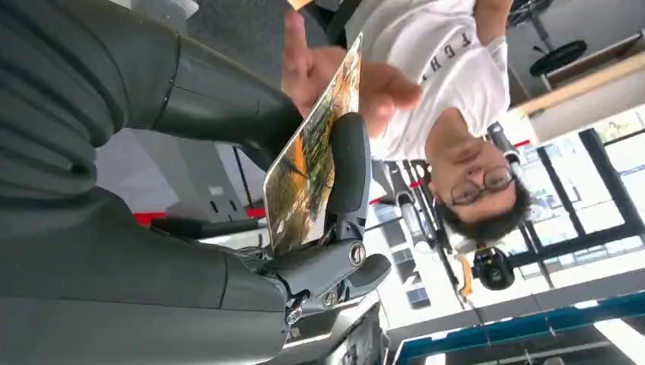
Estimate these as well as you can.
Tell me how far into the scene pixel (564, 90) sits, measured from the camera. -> 2.1 m
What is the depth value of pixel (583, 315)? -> 3.3 m
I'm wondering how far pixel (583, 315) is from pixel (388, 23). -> 3.9 m
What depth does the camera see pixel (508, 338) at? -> 3.5 m
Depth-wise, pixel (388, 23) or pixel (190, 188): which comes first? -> pixel (388, 23)
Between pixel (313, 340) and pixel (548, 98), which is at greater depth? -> pixel (313, 340)
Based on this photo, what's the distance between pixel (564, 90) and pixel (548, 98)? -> 0.1 m
